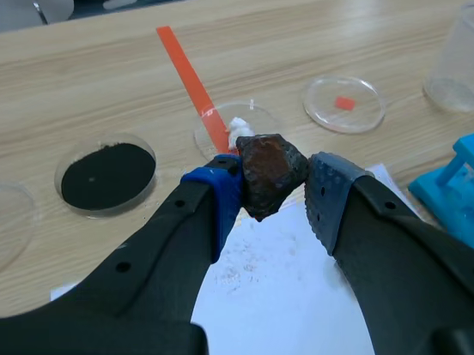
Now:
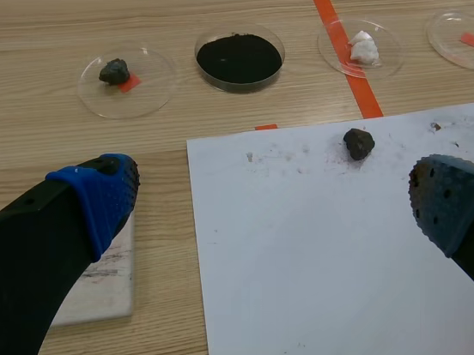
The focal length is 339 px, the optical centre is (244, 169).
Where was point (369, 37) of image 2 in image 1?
[244, 122]
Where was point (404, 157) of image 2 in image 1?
[296, 252]
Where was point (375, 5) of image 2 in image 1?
[250, 84]
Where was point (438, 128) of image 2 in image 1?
hidden
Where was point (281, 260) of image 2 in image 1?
out of view
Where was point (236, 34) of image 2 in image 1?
[106, 146]
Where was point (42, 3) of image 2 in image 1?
out of view
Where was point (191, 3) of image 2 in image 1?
[55, 118]
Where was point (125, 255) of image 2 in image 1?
out of view
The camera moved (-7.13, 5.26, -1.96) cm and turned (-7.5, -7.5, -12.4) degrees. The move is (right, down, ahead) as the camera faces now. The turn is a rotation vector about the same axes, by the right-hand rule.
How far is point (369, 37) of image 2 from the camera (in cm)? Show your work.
Same point in image 1: (244, 122)
Lens distortion: small
Corrected for the turn = (244, 122) rotated by (7.5, 7.5, 12.4) degrees = (304, 81)
Parallax in x = 304 - 369 = -65 px
Pixels from centre = 304 - 244 = 60 px
Depth = (focal length × move right - pixels from centre × move ahead) / parallax = (339 × (-7.13) - 60 × (-1.96)) / (-65) = (-2417.07 - (-117.6)) / (-65) = -2299.47 / (-65) = 35.4 cm
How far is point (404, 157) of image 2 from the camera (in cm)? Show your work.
Same point in image 1: (296, 252)
Lens distortion: small
Corrected for the turn = (296, 252) rotated by (7.5, 7.5, 12.4) degrees = (326, 222)
Parallax in x = 326 - 404 = -78 px
Pixels from centre = 326 - 244 = 82 px
Depth = (focal length × move right - pixels from centre × move ahead) / parallax = (339 × (-7.13) - 82 × (-1.96)) / (-78) = (-2417.07 - (-160.72)) / (-78) = -2256.35 / (-78) = 28.9 cm
